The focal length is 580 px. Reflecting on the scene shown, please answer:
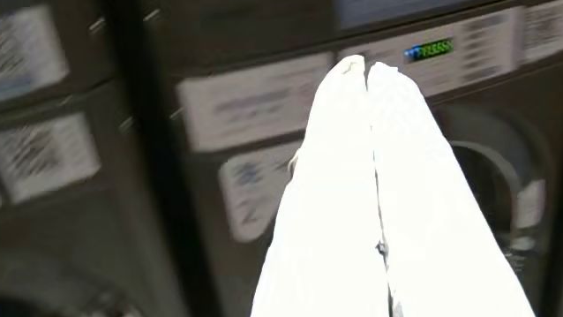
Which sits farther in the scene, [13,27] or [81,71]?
[81,71]

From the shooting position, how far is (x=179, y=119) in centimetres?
75.2

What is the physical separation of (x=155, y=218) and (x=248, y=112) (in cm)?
22.0

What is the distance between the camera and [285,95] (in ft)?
2.46

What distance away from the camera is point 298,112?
0.76m

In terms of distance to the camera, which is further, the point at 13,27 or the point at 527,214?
the point at 527,214

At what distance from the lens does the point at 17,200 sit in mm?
728

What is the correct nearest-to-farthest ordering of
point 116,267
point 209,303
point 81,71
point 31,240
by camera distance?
point 81,71
point 31,240
point 116,267
point 209,303

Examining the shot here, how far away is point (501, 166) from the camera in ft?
3.16

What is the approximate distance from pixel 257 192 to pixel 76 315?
318 millimetres

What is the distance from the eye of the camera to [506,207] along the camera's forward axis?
1023 millimetres

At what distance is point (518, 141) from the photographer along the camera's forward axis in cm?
94.3

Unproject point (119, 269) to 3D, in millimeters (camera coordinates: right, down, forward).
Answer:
(-229, 156, 843)

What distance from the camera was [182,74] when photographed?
0.71 meters

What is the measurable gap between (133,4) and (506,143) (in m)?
0.63

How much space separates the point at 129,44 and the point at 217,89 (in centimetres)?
12.3

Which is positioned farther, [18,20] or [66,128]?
[66,128]

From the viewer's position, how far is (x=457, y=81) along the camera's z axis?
0.82 meters

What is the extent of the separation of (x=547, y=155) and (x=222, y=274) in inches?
23.36

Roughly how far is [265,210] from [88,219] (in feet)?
0.78

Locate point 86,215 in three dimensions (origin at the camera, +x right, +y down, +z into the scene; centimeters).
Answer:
(-25.5, 7.3, 77.6)

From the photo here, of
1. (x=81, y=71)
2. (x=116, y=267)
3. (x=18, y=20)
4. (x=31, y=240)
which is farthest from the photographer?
(x=116, y=267)

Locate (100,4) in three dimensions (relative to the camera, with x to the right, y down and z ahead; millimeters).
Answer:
(-209, -178, 667)
